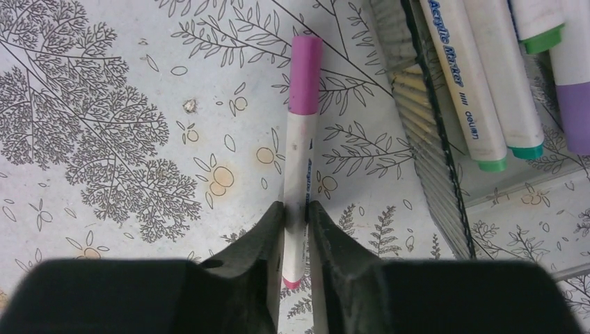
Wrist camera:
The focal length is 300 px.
How wide must the gripper open to fit around the pink marker seen at (306, 51)?
1.1cm

